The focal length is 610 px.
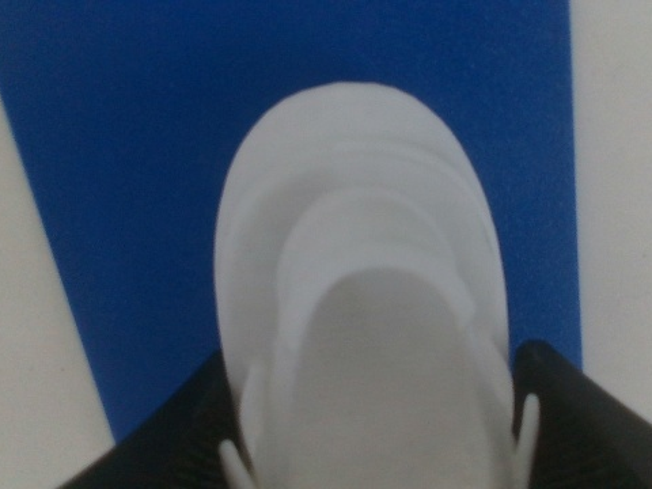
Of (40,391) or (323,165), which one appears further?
(40,391)

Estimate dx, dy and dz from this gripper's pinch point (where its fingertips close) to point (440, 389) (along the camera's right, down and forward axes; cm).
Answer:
(1.1, 0.1, 0.8)

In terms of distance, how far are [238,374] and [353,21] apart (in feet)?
0.250

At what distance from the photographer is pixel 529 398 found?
10.7 centimetres

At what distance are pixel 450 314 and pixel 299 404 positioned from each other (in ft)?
0.118

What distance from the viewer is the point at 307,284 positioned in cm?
12.5

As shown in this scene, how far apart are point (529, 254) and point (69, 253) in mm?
97

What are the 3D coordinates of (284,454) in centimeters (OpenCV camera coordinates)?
(-0.8, 4.3, 12.6)

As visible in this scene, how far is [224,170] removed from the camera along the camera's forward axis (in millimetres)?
128

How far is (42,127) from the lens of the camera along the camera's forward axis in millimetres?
129

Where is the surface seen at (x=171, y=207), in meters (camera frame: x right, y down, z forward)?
(-0.032, -0.008, 0.131)

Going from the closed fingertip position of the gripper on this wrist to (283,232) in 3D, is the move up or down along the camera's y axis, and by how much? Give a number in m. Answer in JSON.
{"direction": "up", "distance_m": 0.032}

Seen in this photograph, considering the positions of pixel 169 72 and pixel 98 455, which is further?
pixel 98 455

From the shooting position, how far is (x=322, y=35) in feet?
0.388

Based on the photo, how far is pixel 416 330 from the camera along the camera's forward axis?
125 mm

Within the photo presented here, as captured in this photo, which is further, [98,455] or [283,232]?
[98,455]

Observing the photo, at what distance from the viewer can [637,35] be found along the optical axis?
11.2 cm

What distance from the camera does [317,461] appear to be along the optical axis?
125 mm

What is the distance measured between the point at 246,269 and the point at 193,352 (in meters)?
0.026

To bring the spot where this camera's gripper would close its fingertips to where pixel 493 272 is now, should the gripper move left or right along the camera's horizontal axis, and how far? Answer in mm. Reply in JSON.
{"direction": "right", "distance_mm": 23}

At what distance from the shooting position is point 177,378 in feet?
0.470

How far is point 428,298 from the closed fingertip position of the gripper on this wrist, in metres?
0.021

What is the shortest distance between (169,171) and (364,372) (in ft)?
0.189

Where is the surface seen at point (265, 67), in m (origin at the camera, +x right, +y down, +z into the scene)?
(-0.012, -0.035, 0.121)

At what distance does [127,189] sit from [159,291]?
0.023 metres
